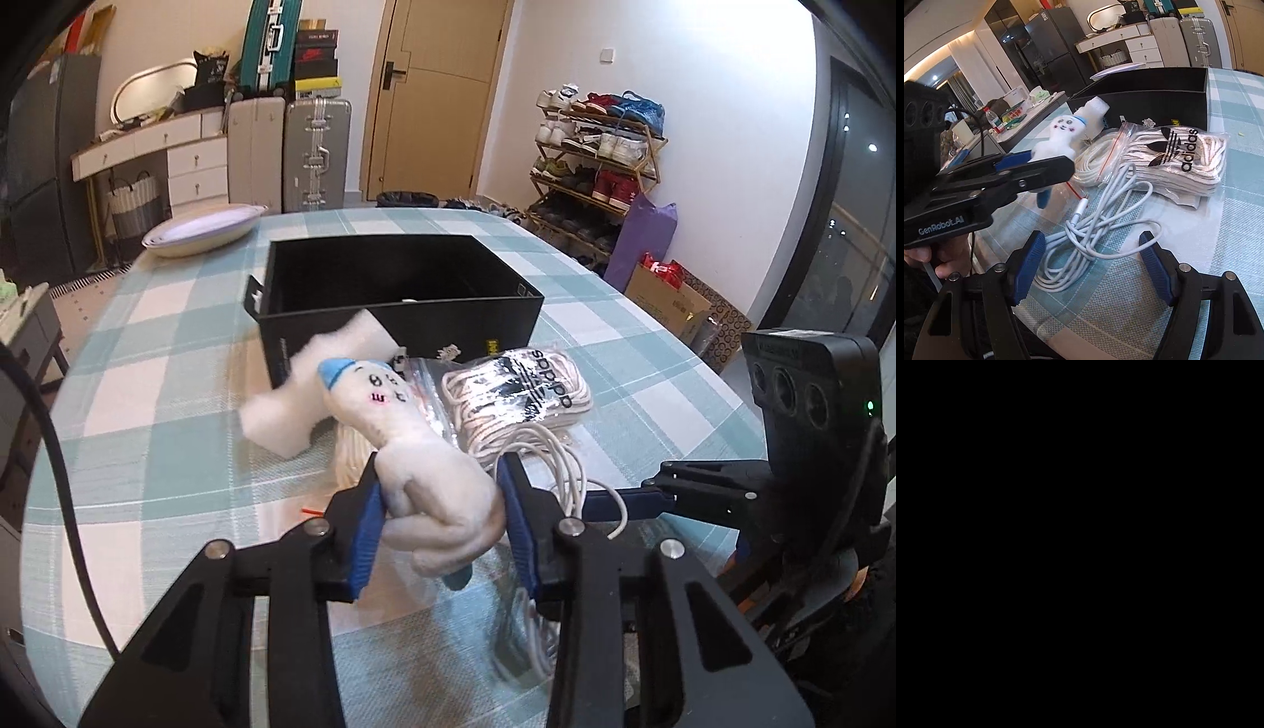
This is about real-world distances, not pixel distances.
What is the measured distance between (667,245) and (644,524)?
5.083 ft

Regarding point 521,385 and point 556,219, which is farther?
point 556,219

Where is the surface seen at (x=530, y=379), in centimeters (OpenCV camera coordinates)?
(5.2, 0.4, 20.7)

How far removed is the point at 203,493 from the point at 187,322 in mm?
191

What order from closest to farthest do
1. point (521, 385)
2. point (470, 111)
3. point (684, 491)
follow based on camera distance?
point (684, 491) < point (521, 385) < point (470, 111)

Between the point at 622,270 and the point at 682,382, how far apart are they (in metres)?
1.184

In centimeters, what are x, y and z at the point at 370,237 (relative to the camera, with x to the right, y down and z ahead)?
(-6.2, -11.1, 26.3)

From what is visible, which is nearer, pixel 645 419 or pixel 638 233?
pixel 645 419

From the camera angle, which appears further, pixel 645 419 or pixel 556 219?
pixel 556 219

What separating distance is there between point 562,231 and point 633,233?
453 millimetres

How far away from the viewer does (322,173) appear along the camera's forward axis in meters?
1.517

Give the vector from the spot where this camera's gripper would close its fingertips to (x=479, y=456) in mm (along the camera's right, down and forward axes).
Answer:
(18, 10, 49)

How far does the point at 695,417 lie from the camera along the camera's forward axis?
0.877 ft

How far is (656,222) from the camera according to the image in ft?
3.709

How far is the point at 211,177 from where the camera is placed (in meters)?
1.250

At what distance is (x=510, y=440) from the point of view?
0.596 feet

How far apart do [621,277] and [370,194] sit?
1.799 metres

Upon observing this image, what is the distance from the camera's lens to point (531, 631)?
11.6cm

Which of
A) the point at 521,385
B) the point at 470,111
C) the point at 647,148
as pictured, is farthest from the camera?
the point at 470,111

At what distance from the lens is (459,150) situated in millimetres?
2216

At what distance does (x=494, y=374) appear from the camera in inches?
8.09

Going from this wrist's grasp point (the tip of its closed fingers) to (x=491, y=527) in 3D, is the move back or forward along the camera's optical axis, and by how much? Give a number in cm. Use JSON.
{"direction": "back", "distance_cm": 3.0}

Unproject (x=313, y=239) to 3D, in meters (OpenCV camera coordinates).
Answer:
(-0.104, -0.105, 0.244)

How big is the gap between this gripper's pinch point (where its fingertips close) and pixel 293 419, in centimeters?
8.6

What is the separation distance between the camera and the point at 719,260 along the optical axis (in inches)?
41.94

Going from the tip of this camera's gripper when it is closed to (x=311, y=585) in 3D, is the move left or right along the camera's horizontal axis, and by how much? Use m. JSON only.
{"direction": "left", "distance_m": 0.027}

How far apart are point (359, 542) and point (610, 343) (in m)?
0.339
